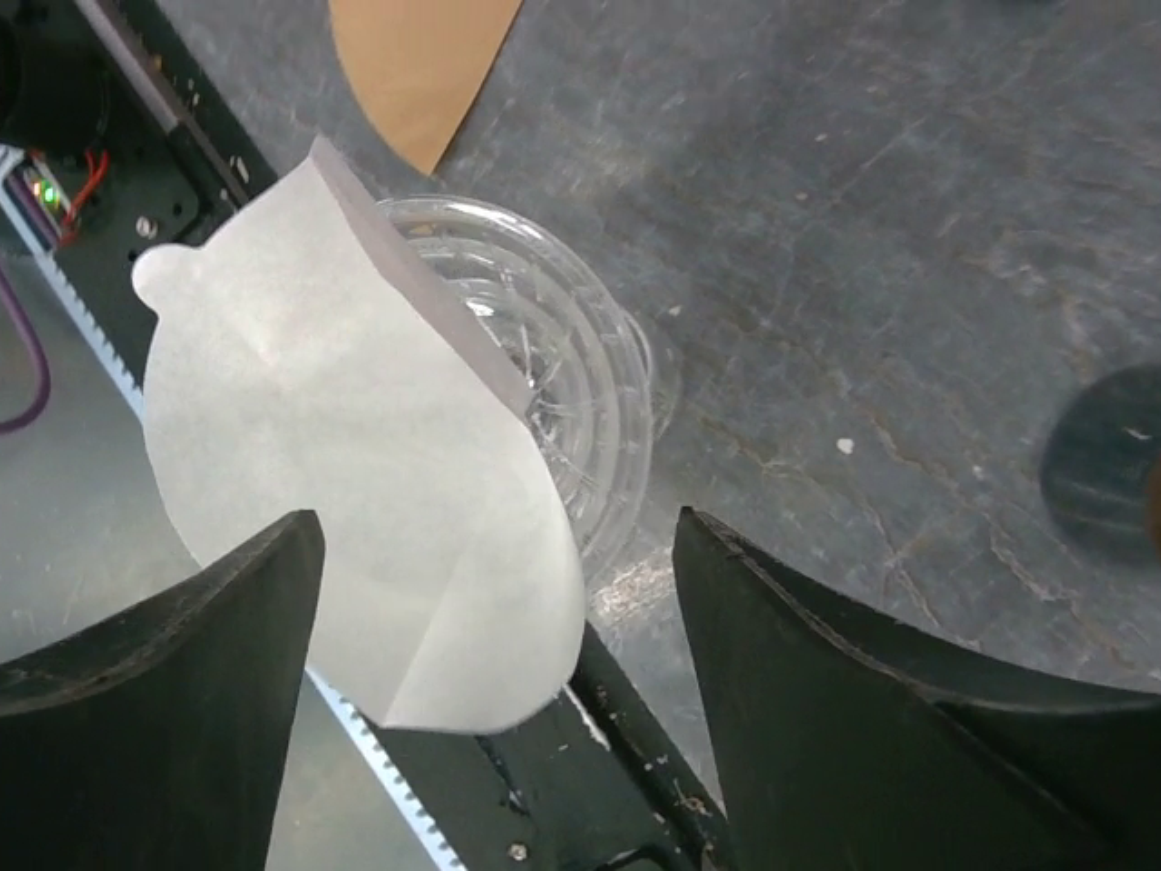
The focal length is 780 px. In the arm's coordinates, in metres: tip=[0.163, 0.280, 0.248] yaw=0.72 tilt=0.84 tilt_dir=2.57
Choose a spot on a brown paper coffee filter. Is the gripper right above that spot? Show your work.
Brown paper coffee filter: at (416, 46)
Going straight down, the gripper lands at: (495, 529)
Error right in the picture ≈ -0.114 m
Error up in the picture ≈ 0.190 m
Picture right, in the arm's axes = (cos(yaw), sin(yaw)) = (cos(0.72), sin(0.72)) = (0.752, 0.659)
Picture up, in the arm's axes = (-sin(yaw), cos(yaw)) = (-0.659, 0.752)
Move = error right × picture right + error up × picture up = -0.114 × (0.752, 0.659) + 0.190 × (-0.659, 0.752) = (-0.211, 0.068) m
New position = tip + move = (0.163, 0.280) + (-0.211, 0.068) = (-0.048, 0.348) m
Distance to move = √((-0.211)² + 0.068²) = 0.222 m
Lined up (within 0.02 m)? 0.222 ≥ 0.02, so no
